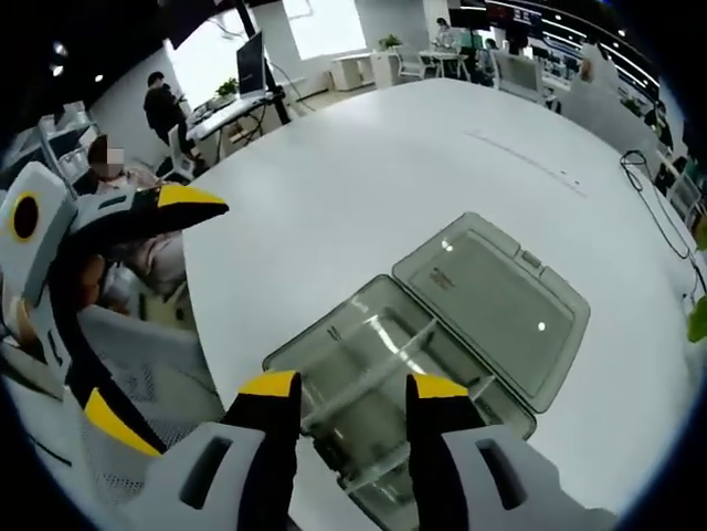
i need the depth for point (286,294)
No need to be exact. 23 centimetres
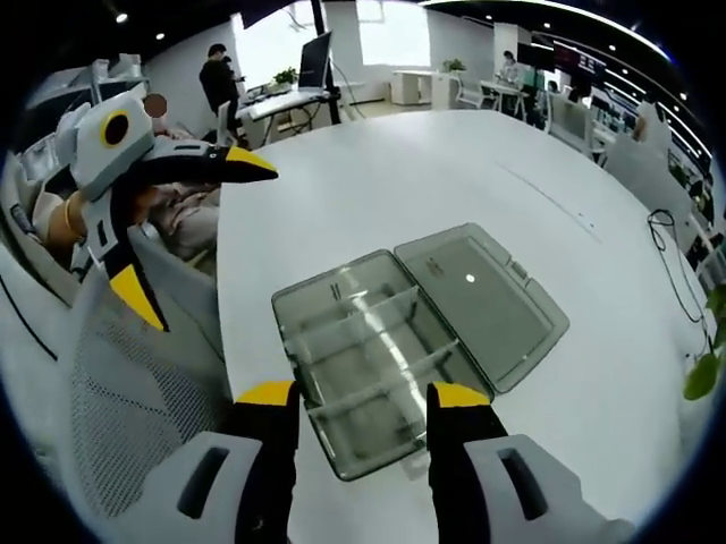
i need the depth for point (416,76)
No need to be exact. 312 centimetres
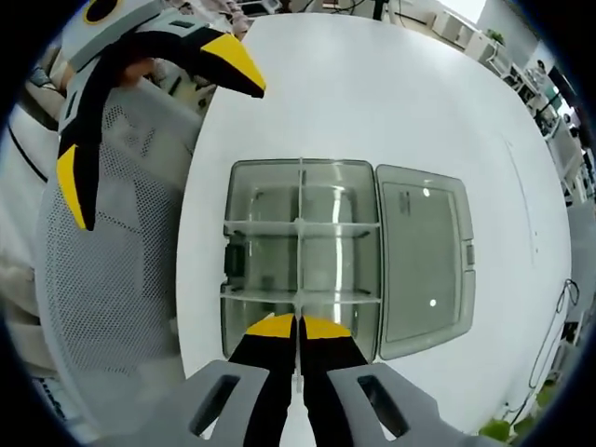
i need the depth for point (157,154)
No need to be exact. 18 centimetres
